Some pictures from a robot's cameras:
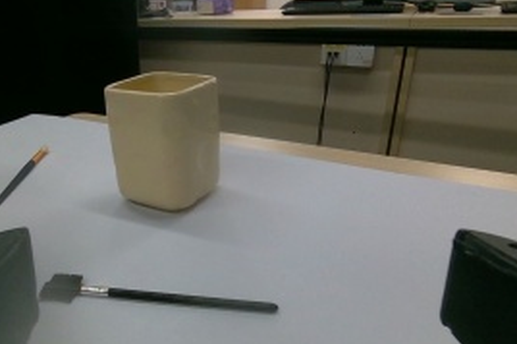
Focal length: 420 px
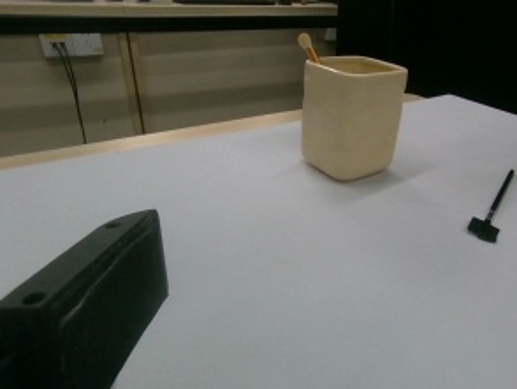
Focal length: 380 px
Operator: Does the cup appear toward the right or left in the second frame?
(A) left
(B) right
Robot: B
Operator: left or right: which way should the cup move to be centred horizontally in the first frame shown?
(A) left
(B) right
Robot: B
